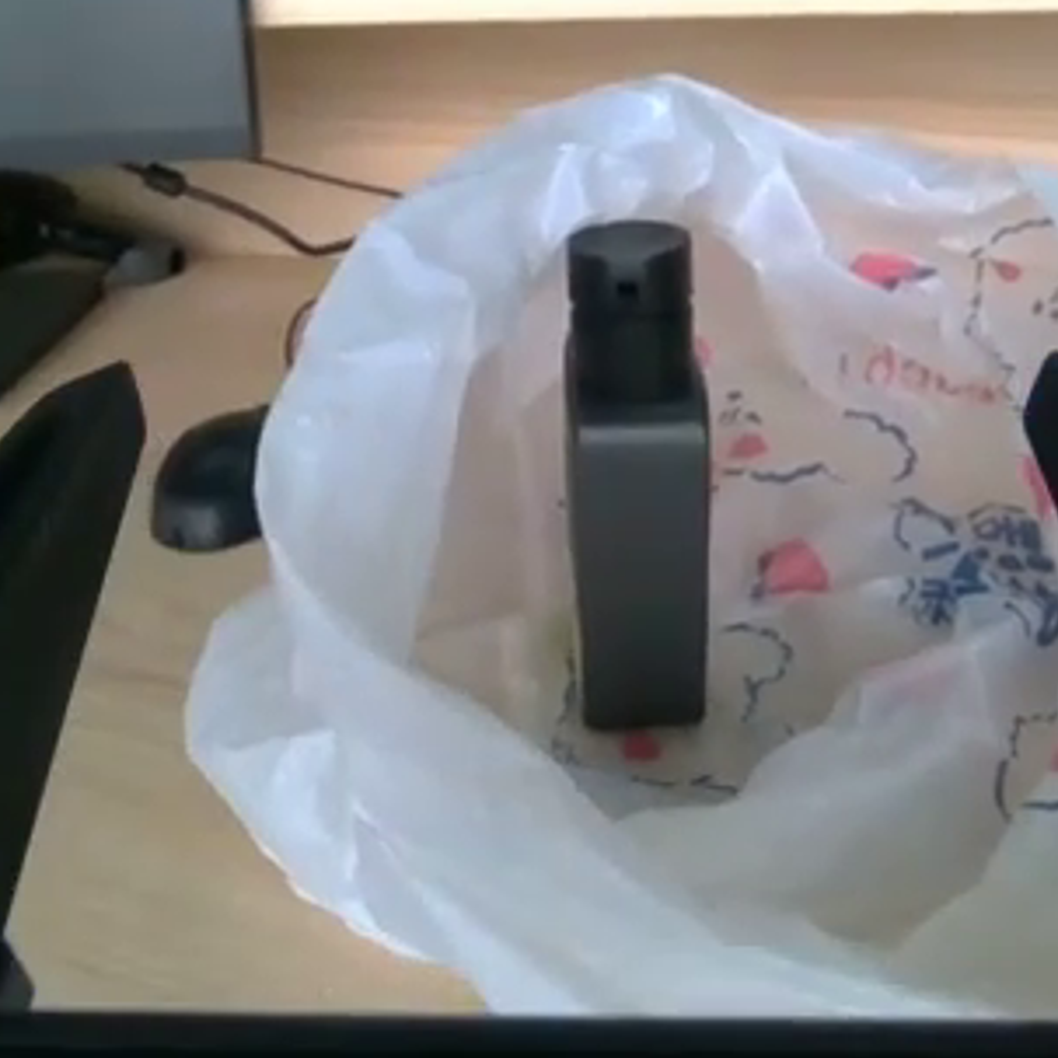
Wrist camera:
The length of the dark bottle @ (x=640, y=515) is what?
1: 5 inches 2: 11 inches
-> 1
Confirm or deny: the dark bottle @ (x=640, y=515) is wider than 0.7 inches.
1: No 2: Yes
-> 2
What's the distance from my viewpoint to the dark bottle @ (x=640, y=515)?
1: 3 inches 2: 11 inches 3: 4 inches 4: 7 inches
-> 2
